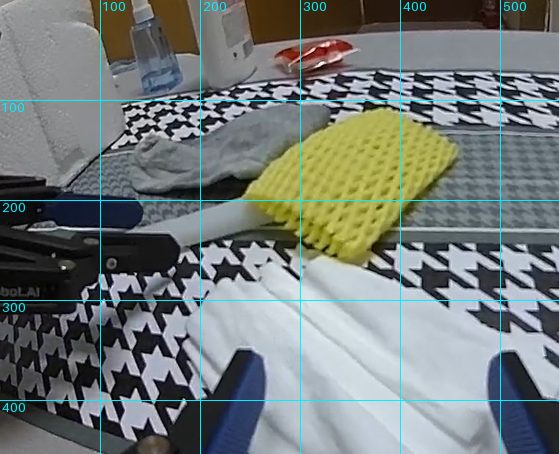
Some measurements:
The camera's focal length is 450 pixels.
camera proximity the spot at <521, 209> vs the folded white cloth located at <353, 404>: The folded white cloth located at <353, 404>.
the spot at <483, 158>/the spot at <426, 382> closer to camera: The spot at <426, 382>.
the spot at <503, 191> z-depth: 21.6 cm.
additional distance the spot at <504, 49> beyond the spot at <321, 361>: 25.5 cm.
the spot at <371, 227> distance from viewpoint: 19.6 cm.
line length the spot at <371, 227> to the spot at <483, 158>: 10.3 cm.
